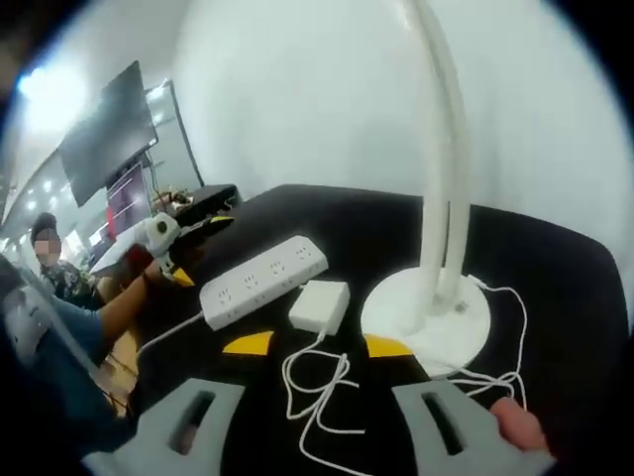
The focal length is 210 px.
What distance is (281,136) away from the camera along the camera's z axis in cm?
74.0

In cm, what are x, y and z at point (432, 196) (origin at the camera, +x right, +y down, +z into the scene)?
(8.0, -3.0, 12.9)

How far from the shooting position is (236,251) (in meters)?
0.449

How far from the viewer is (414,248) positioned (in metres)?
0.304

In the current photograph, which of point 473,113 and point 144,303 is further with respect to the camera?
point 144,303

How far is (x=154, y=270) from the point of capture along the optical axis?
0.322 metres

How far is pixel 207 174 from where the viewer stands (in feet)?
6.371

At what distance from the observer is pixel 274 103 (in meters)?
0.659

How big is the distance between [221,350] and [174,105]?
2850 millimetres

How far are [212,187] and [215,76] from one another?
995 millimetres

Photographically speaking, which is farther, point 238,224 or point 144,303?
point 238,224

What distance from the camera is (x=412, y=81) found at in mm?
311

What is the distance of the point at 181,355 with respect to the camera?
21.8 centimetres

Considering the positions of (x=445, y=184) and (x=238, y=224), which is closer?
(x=445, y=184)

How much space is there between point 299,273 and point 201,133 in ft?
6.123

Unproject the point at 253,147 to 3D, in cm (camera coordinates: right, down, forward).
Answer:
(-32.9, -46.4, 95.0)

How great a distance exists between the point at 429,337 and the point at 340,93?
0.565 meters

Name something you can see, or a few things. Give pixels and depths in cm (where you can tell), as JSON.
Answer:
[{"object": "dark screen", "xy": [109, 129]}, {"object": "person", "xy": [69, 307]}, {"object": "power strip", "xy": [263, 281], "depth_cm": 28.4}, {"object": "cord", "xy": [317, 392]}, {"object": "plug block", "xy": [319, 305], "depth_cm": 22.4}]
